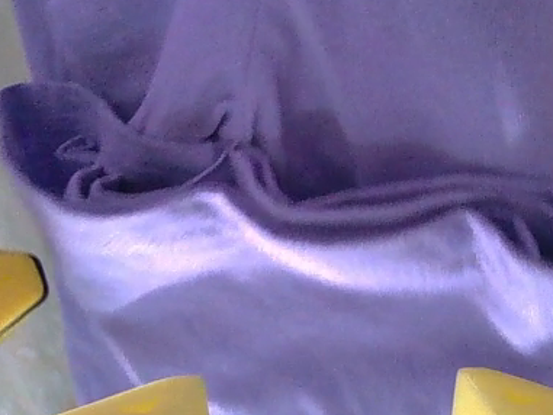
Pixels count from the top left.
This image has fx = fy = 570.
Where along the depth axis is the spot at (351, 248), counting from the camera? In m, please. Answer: 0.133 m
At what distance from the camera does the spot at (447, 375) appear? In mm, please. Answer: 143 mm
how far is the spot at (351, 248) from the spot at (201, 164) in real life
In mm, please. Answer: 55 mm
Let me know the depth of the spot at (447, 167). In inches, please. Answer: 4.9 in
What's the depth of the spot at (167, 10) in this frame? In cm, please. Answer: 17.4 cm
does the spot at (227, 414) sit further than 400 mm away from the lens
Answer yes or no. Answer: no
